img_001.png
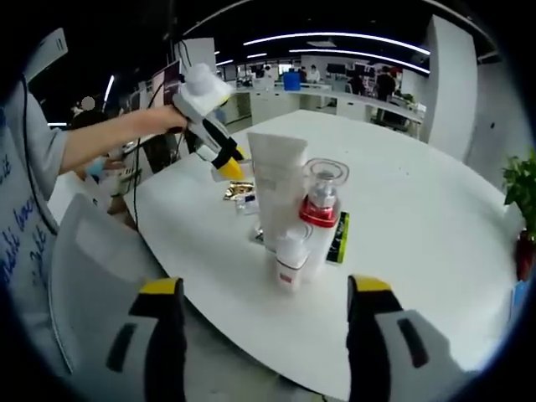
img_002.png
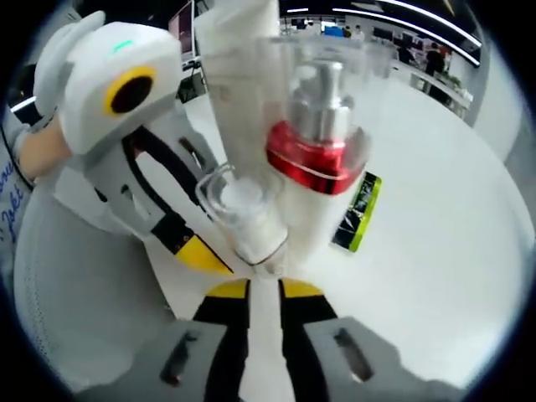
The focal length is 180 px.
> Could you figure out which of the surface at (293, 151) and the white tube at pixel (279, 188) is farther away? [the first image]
The white tube at pixel (279, 188).
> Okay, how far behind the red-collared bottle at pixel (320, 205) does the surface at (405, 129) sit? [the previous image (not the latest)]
179.6 centimeters.
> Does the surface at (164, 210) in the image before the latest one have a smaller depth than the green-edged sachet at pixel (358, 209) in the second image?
No.
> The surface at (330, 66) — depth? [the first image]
356.1 centimeters.
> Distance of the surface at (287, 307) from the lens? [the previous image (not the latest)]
19.7 centimeters.
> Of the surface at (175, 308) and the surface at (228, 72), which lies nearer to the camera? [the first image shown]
The surface at (175, 308).
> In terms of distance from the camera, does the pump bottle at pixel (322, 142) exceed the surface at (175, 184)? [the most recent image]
No.
